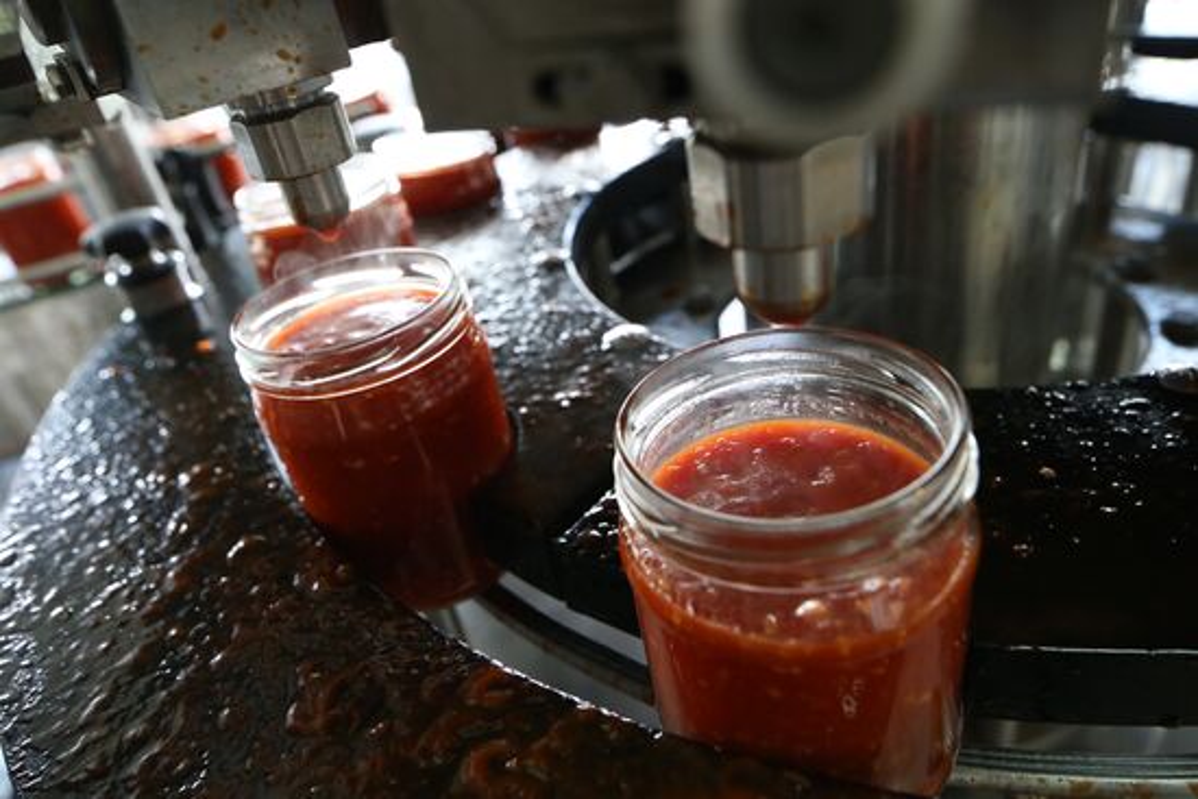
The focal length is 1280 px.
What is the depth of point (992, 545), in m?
0.35
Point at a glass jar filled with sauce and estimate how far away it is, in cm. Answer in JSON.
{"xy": [382, 414], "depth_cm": 38.8}
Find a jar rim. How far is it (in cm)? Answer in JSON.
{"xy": [811, 521], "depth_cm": 28.9}
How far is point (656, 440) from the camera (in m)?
0.35
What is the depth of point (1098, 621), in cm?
32.6
